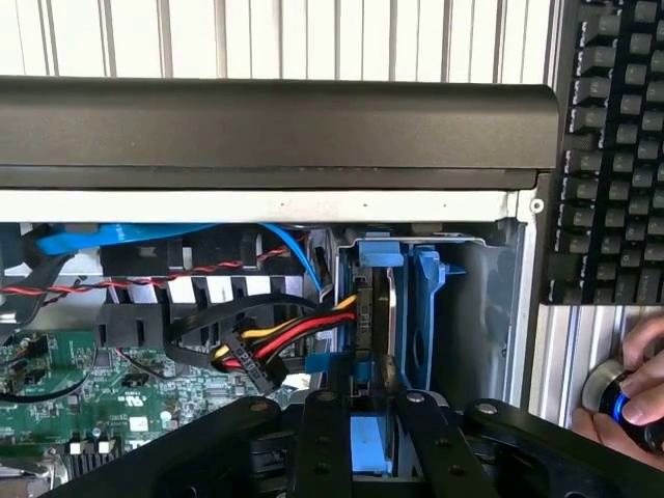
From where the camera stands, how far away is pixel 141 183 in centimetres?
13.6

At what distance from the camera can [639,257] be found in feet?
0.965

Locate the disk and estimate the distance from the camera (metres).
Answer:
[380, 317], 0.170 metres

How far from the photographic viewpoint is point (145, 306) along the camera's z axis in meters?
0.221

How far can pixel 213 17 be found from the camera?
29.0 cm

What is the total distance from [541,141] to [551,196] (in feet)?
0.608

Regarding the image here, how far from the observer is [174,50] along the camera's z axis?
292 mm

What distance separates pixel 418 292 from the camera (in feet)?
0.663

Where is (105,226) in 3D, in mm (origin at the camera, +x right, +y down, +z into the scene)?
(-81, -10, 146)

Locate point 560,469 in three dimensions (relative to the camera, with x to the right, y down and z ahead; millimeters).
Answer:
(48, 45, 84)

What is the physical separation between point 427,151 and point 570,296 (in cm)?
22.7

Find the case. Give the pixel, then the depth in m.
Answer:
[269,123], 0.134 m

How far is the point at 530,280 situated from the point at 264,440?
112 millimetres

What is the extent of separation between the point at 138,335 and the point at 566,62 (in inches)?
13.13

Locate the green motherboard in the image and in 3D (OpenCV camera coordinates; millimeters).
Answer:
(74, 398), at (-195, 110, 306)

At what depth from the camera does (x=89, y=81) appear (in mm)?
135

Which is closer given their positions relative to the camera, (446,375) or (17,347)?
(446,375)

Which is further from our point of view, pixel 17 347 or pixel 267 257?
pixel 17 347

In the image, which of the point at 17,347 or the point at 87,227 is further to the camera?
the point at 17,347

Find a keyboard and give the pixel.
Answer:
(612, 155)

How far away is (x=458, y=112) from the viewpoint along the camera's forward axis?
138 millimetres
